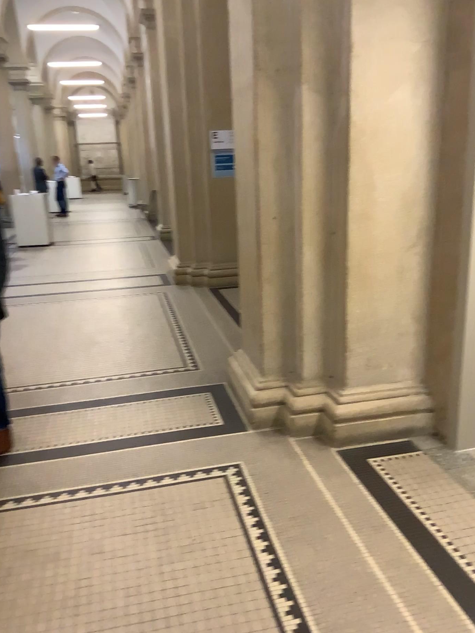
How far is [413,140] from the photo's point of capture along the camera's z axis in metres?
2.67

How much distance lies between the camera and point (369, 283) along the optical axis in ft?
9.27

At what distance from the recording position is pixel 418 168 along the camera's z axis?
8.92 ft

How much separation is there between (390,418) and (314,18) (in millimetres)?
2023

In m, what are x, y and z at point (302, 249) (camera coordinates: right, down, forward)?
(0.33, -0.35, 2.87)

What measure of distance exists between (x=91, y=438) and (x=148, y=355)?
1312 millimetres

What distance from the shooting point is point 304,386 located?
3065mm

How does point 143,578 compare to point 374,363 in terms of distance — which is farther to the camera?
point 374,363

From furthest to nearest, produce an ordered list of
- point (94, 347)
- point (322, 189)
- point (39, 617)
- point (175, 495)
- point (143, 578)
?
point (94, 347) → point (322, 189) → point (175, 495) → point (143, 578) → point (39, 617)

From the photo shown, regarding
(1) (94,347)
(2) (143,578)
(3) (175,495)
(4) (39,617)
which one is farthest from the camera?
(1) (94,347)

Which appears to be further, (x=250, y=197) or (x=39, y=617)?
(x=250, y=197)

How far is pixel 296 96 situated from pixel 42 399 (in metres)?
2.46

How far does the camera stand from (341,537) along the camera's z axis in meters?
2.24

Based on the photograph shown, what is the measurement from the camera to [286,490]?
2563mm

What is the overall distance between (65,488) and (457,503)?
180cm

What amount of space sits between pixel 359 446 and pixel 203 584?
1215mm

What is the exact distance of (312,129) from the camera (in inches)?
107

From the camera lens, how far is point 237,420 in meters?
3.29

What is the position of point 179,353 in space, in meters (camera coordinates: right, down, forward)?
(-0.46, 0.29, 4.41)

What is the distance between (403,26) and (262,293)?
1.43 meters

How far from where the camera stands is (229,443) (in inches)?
118

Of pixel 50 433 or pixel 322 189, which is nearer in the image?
pixel 322 189

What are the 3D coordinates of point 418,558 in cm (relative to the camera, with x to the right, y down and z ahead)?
(69, 92, 210)
